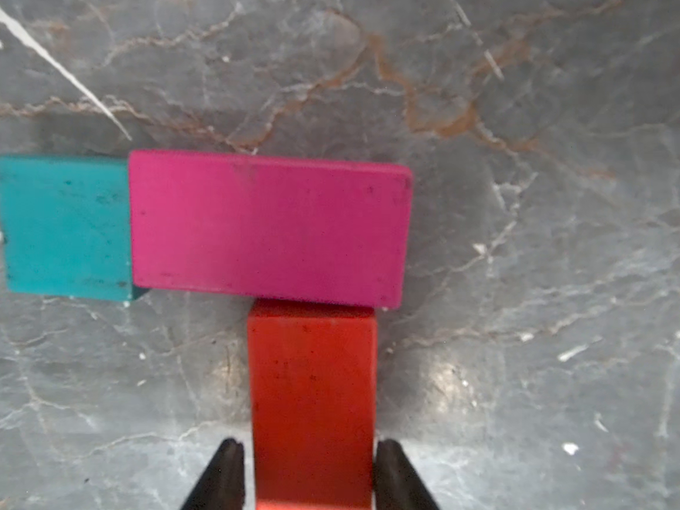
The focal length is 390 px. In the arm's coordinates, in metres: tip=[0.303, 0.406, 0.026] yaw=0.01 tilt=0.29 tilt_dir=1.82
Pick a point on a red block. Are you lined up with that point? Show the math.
Red block: at (313, 344)
Spot straight below the gripper: (320, 456)
Offset right in the picture ≈ -0.002 m
Offset up in the picture ≈ 0.029 m
Picture right, in the arm's axes = (cos(yaw), sin(yaw)) = (cos(0.01), sin(0.01)) = (1.000, 0.010)
Picture up, in the arm's axes = (-sin(yaw), cos(yaw)) = (-0.010, 1.000)
Move = offset right × picture right + offset up × picture up = -0.002 × (1.000, 0.010) + 0.029 × (-0.010, 1.000) = (-0.002, 0.029) m
Target = tip + move = (0.303, 0.406) + (-0.002, 0.029) = (0.301, 0.435) m
Distance to move = √((-0.002)² + 0.029²) = 0.029 m
Lined up (within 0.02 m)? 0.029 ≥ 0.02, so no
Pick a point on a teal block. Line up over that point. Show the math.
Teal block: at (62, 197)
Spot straight below the gripper: (320, 456)
Offset right in the picture ≈ -0.057 m
Offset up in the picture ≈ 0.059 m
Picture right, in the arm's axes = (cos(yaw), sin(yaw)) = (cos(0.01), sin(0.01)) = (1.000, 0.010)
Picture up, in the arm's axes = (-sin(yaw), cos(yaw)) = (-0.010, 1.000)
Move = offset right × picture right + offset up × picture up = -0.057 × (1.000, 0.010) + 0.059 × (-0.010, 1.000) = (-0.058, 0.058) m
Target = tip + move = (0.303, 0.406) + (-0.058, 0.058) = (0.245, 0.464) m
Distance to move = √((-0.058)² + 0.058²) = 0.082 m
Lined up before the move (within 0.02 m)? 0.082 ≥ 0.02, so no
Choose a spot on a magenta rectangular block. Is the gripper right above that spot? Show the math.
Magenta rectangular block: at (242, 224)
Spot straight below the gripper: (320, 456)
Offset right in the picture ≈ -0.017 m
Offset up in the picture ≈ 0.053 m
Picture right, in the arm's axes = (cos(yaw), sin(yaw)) = (cos(0.01), sin(0.01)) = (1.000, 0.010)
Picture up, in the arm's axes = (-sin(yaw), cos(yaw)) = (-0.010, 1.000)
Move = offset right × picture right + offset up × picture up = -0.017 × (1.000, 0.010) + 0.053 × (-0.010, 1.000) = (-0.018, 0.053) m
Target = tip + move = (0.303, 0.406) + (-0.018, 0.053) = (0.285, 0.459) m
Distance to move = √((-0.018)² + 0.053²) = 0.056 m
Lined up (within 0.02 m)? 0.056 ≥ 0.02, so no
